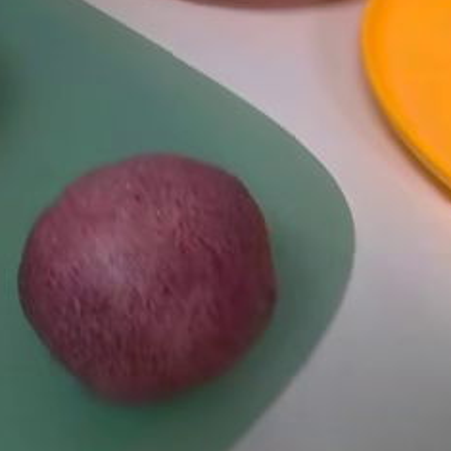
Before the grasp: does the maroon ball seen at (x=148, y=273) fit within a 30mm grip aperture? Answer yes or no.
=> no
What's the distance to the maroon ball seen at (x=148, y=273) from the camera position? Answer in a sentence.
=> Along the camera's viewing axis, the maroon ball seen at (x=148, y=273) is 168mm out.
